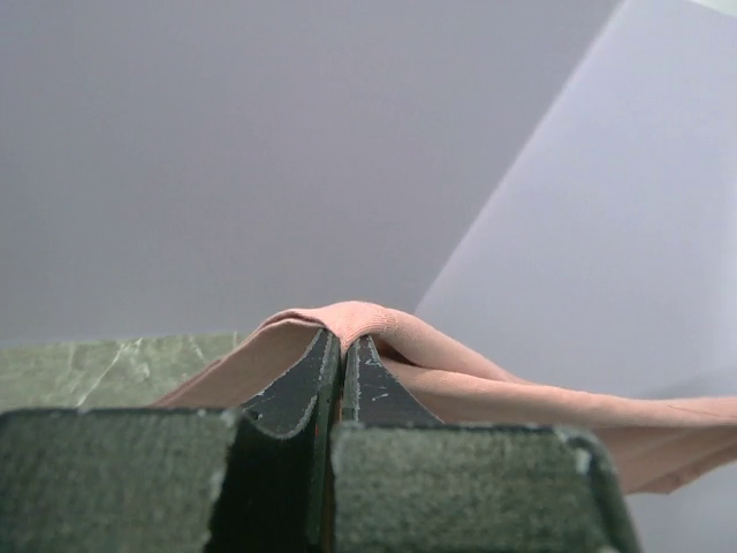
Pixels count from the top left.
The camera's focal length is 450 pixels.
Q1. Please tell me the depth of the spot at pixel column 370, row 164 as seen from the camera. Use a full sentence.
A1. The spot at pixel column 370, row 164 has a depth from the camera of 80.4 centimetres.

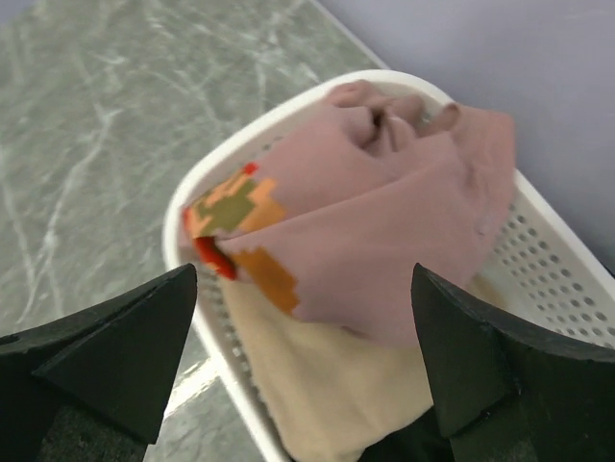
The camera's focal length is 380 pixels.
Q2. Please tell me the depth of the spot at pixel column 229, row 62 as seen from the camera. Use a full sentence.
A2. The spot at pixel column 229, row 62 has a depth from the camera of 40.3 centimetres.

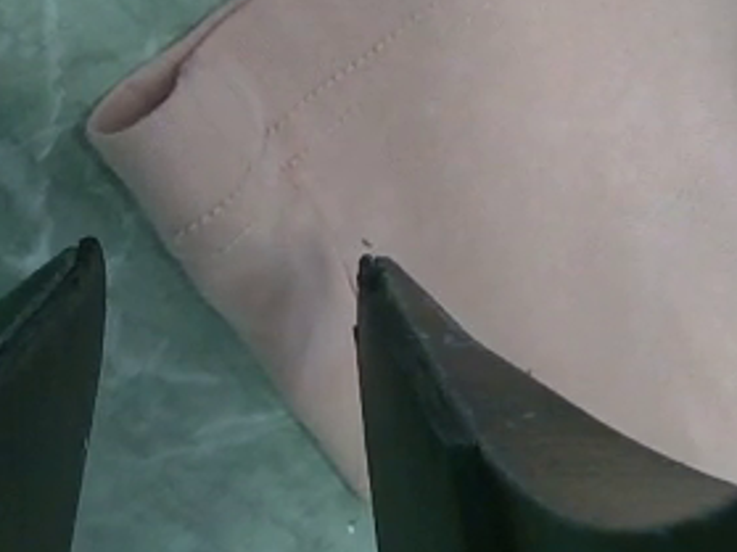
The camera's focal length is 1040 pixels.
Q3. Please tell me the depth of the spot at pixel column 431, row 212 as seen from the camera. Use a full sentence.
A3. The spot at pixel column 431, row 212 has a depth from the camera of 18.6 centimetres.

